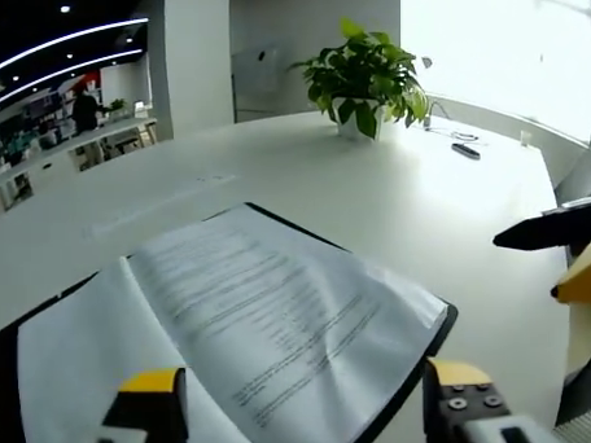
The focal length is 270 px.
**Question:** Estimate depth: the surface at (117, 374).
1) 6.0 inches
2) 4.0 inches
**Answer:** 1) 6.0 inches

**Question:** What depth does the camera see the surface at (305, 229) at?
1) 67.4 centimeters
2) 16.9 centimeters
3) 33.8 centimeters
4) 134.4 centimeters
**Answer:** 3) 33.8 centimeters

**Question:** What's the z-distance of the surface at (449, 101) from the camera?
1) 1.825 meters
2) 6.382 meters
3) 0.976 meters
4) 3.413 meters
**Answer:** 1) 1.825 meters

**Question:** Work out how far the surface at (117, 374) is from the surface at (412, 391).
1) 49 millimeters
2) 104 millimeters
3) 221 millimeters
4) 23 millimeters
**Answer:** 3) 221 millimeters

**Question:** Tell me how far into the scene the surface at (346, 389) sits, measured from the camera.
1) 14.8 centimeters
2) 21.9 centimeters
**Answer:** 1) 14.8 centimeters

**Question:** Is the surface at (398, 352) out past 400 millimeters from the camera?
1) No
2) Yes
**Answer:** 1) No

